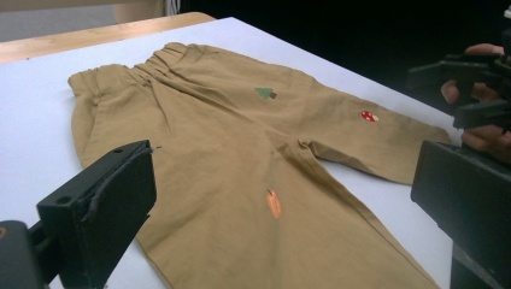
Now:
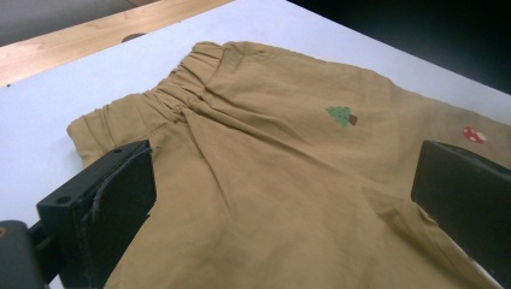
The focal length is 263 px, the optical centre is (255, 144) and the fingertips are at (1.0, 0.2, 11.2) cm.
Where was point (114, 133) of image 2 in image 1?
[99, 84]
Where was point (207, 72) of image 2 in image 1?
[173, 61]
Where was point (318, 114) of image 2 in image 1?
[247, 89]
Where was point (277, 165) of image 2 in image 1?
[210, 115]
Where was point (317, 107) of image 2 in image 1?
[248, 86]
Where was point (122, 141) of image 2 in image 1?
[104, 90]
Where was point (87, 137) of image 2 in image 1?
[81, 84]
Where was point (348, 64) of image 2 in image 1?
[283, 66]
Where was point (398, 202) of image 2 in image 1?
[288, 139]
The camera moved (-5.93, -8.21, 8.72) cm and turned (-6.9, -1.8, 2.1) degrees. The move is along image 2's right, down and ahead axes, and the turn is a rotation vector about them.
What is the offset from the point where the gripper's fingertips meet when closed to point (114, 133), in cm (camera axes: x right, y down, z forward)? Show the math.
In image 1: (99, 84)
Lens distortion: small
With the camera's turn undone = (99, 84) rotated by (6.9, 1.8, -2.1) degrees = (102, 57)
Disparity in y = 57 - 133 = -76 px
Pixels from centre = 57 - 144 = -87 px
Depth = (focal length * move down - pixels from centre * move ahead) / disparity = (263 * (-8.21) - (-87) * 8.72) / (-76) = (-2159.23 - (-758.64)) / (-76) = -1400.59 / (-76) = 18.4 cm
Right of the camera = (x - centre x) * depth / focal length = (114 - 255) * 18.4 / 263 = -9.9 cm
Down from the camera = (y - centre y) * depth / focal length = (133 - 144) * 18.4 / 263 = -0.8 cm
Offset = (right, down, depth) - fingertips = (-9.9, -0.8, 18.4) - (1.0, 0.2, 11.2) = (-10.9, -1.0, 7.2) cm
If I closed now, would that point be between the fingertips? no
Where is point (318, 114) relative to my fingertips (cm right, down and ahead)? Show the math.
In image 1: (247, 89)
Lens distortion: small
With the camera's turn undone = (247, 89) rotated by (6.9, 1.8, -2.1) degrees = (252, 55)
Disparity in x = 252 - 318 = -66 px
Pixels from centre = 252 - 255 = -3 px
Depth = (focal length * move right - pixels from centre * move ahead) / disparity = (263 * (-5.93) - (-3) * 8.72) / (-66) = (-1559.59 - (-26.16)) / (-66) = -1533.43 / (-66) = 23.2 cm
Right of the camera = (x - centre x) * depth / focal length = (318 - 255) * 23.2 / 263 = 5.6 cm
Down from the camera = (y - centre y) * depth / focal length = (114 - 144) * 23.2 / 263 = -2.6 cm
Offset = (right, down, depth) - fingertips = (5.6, -2.6, 23.2) - (1.0, 0.2, 11.2) = (4.6, -2.8, 12.0) cm
If I closed now, would that point be between the fingertips? no
